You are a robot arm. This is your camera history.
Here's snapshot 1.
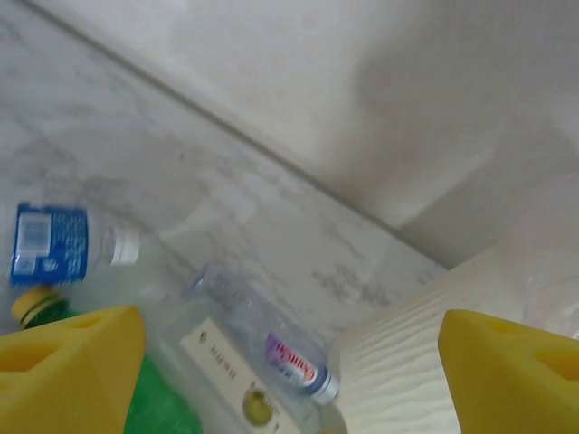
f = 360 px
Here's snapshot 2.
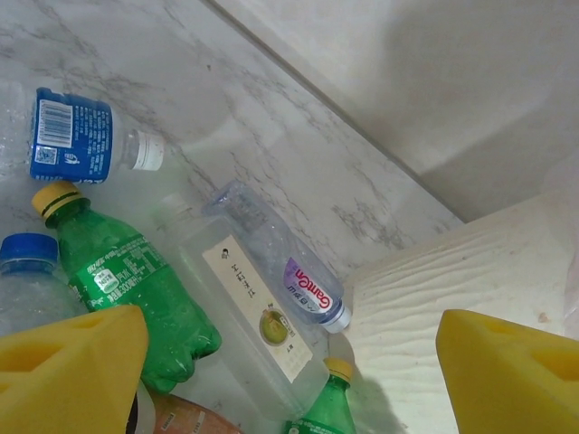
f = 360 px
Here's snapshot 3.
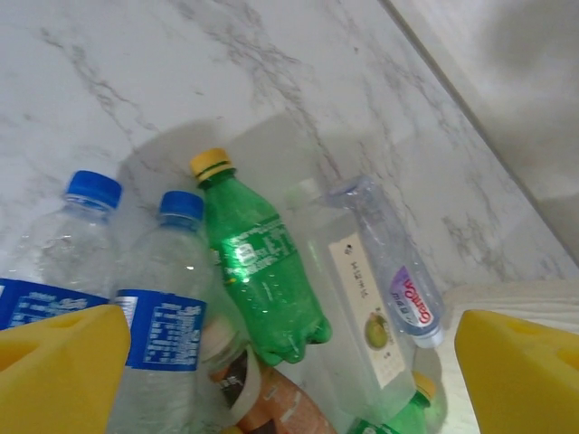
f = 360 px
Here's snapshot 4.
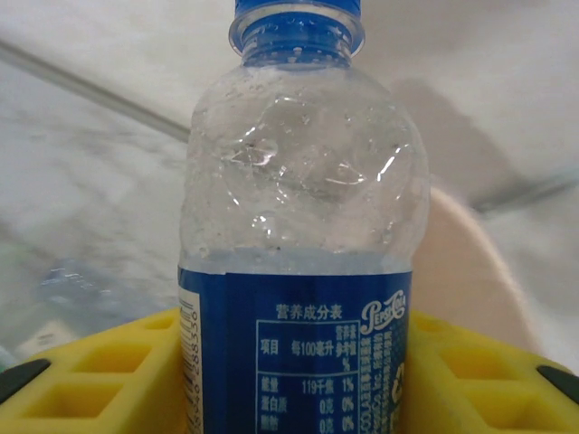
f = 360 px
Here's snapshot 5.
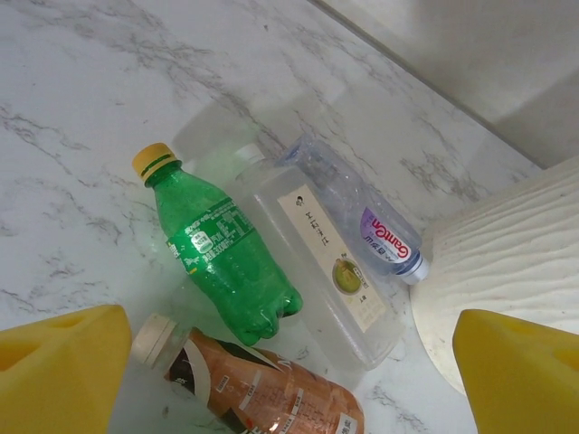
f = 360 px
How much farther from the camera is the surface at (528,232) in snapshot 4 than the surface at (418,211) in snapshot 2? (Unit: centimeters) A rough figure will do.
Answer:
12 centimetres
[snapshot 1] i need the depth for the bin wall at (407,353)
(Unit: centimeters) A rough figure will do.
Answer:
31 centimetres
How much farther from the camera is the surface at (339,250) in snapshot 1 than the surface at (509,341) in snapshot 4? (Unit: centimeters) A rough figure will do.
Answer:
17 centimetres
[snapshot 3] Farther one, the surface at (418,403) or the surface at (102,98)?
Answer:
the surface at (418,403)
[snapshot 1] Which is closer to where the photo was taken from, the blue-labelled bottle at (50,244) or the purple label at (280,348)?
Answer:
the blue-labelled bottle
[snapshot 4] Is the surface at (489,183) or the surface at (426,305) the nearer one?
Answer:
the surface at (426,305)
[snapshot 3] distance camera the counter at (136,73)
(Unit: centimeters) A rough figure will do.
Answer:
27 centimetres
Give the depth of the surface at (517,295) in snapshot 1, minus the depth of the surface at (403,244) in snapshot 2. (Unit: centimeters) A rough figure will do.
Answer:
-30 centimetres
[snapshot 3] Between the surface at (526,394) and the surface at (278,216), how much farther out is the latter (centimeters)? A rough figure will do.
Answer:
19 centimetres
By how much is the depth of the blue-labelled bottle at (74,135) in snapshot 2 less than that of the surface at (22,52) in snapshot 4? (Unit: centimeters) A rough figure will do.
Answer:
22 centimetres
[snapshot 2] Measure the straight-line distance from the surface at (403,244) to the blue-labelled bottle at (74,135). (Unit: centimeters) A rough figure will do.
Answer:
45 centimetres
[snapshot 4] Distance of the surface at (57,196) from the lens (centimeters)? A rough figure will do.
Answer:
41 centimetres
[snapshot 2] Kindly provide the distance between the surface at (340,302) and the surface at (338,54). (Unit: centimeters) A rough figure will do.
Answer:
36 centimetres
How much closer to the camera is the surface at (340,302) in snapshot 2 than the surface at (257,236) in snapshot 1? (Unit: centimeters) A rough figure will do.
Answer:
10 centimetres
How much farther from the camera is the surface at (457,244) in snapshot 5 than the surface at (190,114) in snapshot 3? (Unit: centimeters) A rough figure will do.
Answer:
6 centimetres
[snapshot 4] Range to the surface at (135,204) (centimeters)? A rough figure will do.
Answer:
47 centimetres
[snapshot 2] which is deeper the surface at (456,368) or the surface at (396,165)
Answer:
the surface at (396,165)
